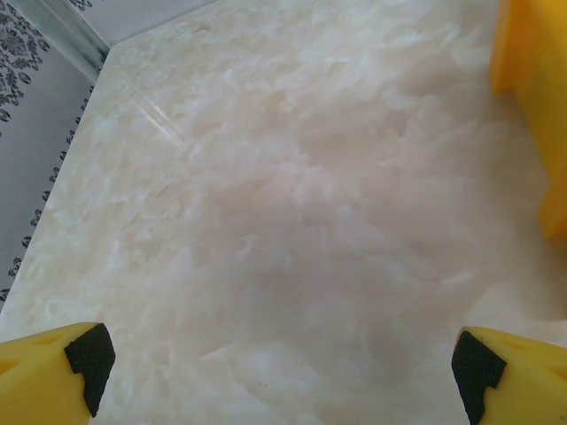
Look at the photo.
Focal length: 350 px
Depth check: which is nearer the camera, the spot at pixel <498, 372> or the spot at pixel <187, 221>?
A. the spot at pixel <498, 372> B. the spot at pixel <187, 221>
-> A.
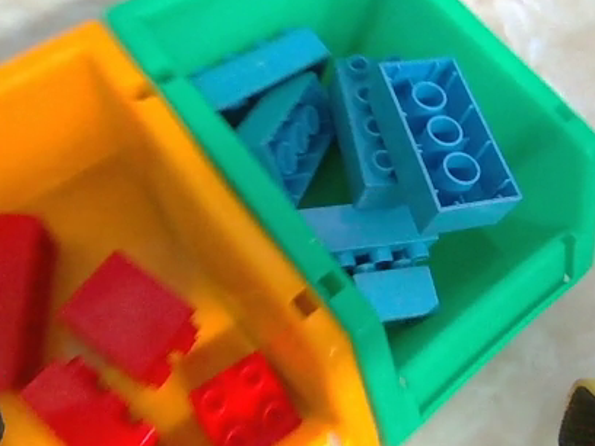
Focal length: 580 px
Depth check: which is nearer the camera, the spot at pixel <365, 346> or the spot at pixel <568, 56>?
A. the spot at pixel <568, 56> B. the spot at pixel <365, 346>
-> B.
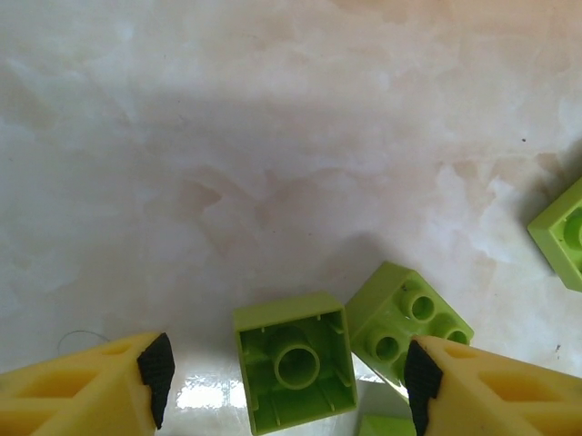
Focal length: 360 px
Depth check: which is nearer the camera, the spot at pixel <59, 389> or the spot at pixel <148, 193>?
A. the spot at pixel <148, 193> B. the spot at pixel <59, 389>
-> B.
